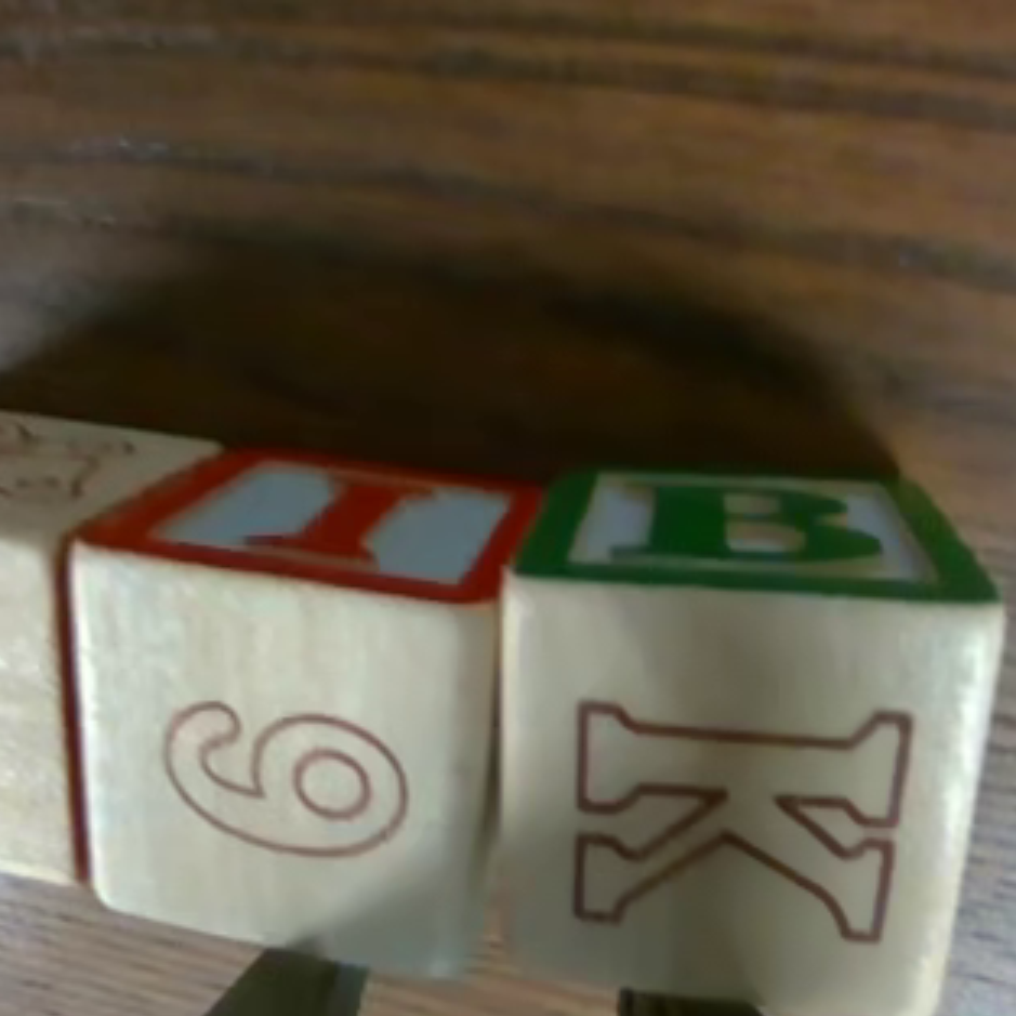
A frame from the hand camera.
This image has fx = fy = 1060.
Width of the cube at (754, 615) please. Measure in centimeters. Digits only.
3.0
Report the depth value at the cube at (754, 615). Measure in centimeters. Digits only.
6.3
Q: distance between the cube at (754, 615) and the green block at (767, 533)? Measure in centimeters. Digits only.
1.3
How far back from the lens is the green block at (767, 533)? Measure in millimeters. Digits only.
75
